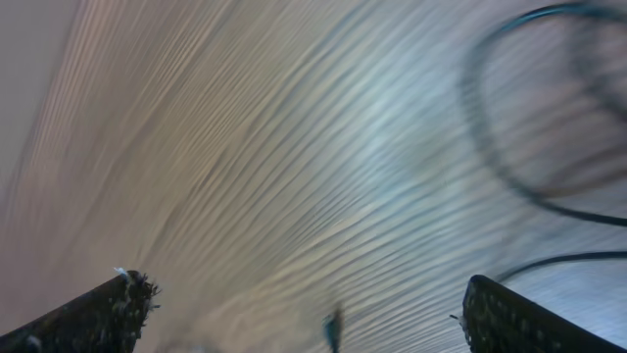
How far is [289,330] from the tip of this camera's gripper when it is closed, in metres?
0.25

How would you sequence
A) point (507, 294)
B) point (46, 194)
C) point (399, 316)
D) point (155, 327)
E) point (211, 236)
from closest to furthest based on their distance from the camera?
point (507, 294) < point (399, 316) < point (211, 236) < point (155, 327) < point (46, 194)

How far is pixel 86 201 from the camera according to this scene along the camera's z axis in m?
0.44

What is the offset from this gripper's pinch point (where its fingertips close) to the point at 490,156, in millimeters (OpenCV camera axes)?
(118, -47, 113)

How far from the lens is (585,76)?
7.03 inches

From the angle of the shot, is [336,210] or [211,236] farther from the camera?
[211,236]

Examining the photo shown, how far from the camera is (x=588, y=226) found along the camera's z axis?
191 mm

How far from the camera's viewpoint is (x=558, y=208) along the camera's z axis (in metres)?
0.20

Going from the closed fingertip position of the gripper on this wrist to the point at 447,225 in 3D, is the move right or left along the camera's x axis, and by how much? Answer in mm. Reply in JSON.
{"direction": "right", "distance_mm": 99}

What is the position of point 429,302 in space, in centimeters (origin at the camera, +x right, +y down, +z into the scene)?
(9.2, 9.9, 24.5)

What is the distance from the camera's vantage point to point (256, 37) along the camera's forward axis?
0.885 feet

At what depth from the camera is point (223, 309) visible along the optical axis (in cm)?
35.5

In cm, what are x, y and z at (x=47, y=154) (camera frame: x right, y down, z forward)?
(-39.2, -3.1, 46.8)

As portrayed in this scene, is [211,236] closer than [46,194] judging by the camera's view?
Yes

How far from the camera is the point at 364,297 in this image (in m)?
0.27

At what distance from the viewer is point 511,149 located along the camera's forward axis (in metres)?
0.20

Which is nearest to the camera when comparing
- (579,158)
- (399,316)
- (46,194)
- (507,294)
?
(507,294)

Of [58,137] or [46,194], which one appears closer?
[58,137]

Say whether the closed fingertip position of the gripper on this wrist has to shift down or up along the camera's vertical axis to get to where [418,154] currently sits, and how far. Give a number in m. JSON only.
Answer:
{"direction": "up", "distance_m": 0.050}

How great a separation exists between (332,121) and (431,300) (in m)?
0.16

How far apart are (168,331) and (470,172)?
16.17 inches

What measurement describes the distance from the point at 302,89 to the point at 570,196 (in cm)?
19.7

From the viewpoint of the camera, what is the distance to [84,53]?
0.38m

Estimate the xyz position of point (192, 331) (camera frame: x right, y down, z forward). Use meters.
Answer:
(-0.146, 0.194, 0.390)

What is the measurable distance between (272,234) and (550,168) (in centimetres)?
22.2

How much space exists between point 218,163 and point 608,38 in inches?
11.74

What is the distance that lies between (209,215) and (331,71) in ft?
0.65
